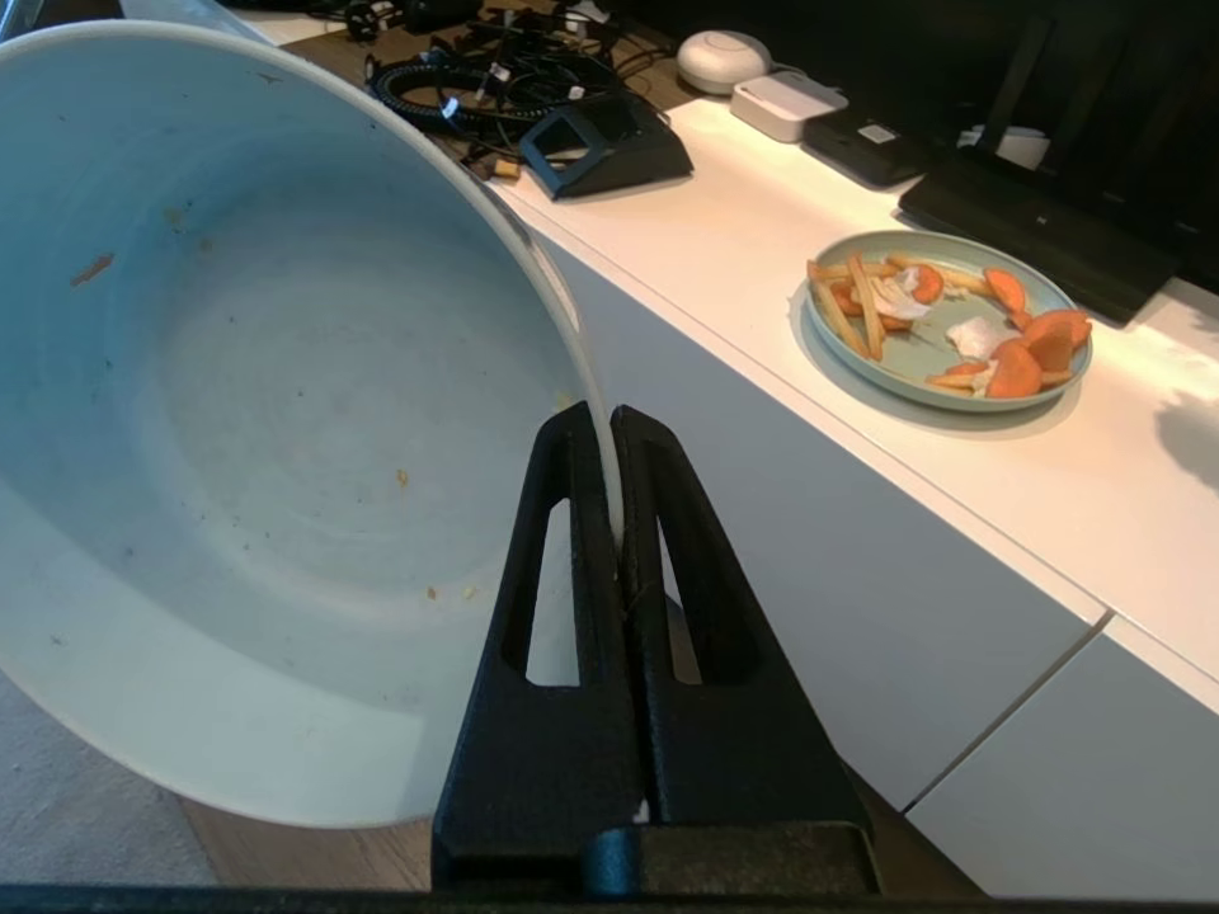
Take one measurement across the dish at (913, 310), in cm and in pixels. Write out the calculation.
Real size ≈ 19.8 cm
Opposite edges: (808, 276), (1086, 368)
Apparent size = sqrt((1086 - 808)^2 + (368 - 276)^2) = 293 px
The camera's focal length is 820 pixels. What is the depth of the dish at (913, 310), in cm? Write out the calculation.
Distance = focal length * real size / apparent size = 820 * 19.8 / 293 = 55.4 cm
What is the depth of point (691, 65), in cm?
86.4
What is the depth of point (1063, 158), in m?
0.704
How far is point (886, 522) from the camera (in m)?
0.532
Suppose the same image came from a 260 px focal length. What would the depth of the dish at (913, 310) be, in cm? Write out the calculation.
Distance = focal length * real size / apparent size = 260 * 19.8 / 293 = 17.6 cm
